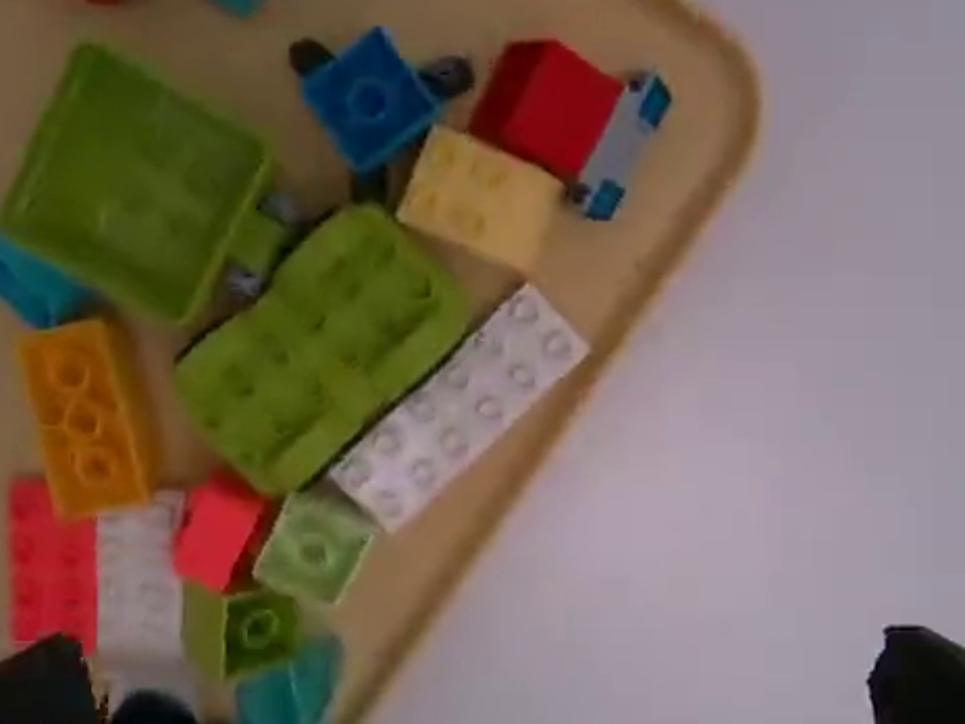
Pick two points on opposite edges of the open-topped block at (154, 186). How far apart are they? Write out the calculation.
Real size ≈ 6.2 cm
Edge pixels: (94, 288), (201, 107)
Apparent size = √((201 - 94)² + (288 - 107)²) = 210 px
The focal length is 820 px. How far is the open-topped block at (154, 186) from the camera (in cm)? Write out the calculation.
Depth = focal length × real size / apparent size = 820 × 6.2 / 210 = 24.2 cm
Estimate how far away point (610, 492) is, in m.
0.298
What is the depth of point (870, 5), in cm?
26.9
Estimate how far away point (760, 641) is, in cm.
30.7
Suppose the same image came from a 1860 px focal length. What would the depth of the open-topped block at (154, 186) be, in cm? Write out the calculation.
Depth = focal length × real size / apparent size = 1860 × 6.2 / 210 = 54.9 cm
